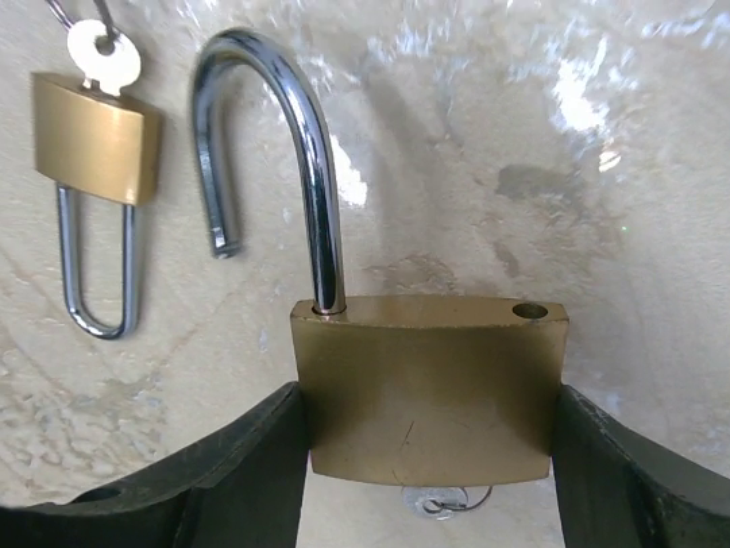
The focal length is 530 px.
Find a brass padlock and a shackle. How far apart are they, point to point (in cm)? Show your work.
Brass padlock: at (95, 134), depth: about 13.6 cm
Shackle: at (232, 47), depth: about 11.8 cm
Gap across the image: about 4.5 cm
Depth gap = 13.6 - 11.8 = 1.8 cm
Total distance = sqrt(gap across the image^2 + depth gap^2) = sqrt(4.5^2 + 1.8^2) = 4.8 cm
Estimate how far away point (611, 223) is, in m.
0.147
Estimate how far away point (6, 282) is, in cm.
17.3
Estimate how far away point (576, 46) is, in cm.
12.9
